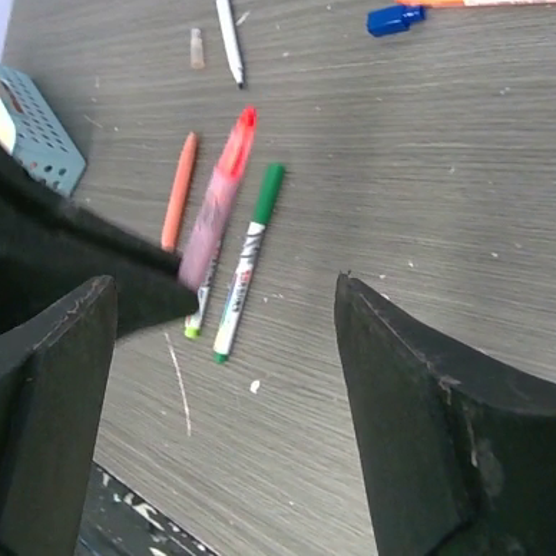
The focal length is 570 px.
To place the pink pen at (209, 227) at the blue basket at (46, 151), the robot would have to move it horizontally to the left in the image.
compared to the light green pen at (272, 179), the blue basket at (46, 151) is more to the left in this shot.
toward the blue basket at (46, 151), the camera-relative depth direction for the pink pen at (209, 227): farther
toward the light green pen at (272, 179), the camera-relative depth direction for the pink pen at (209, 227): farther
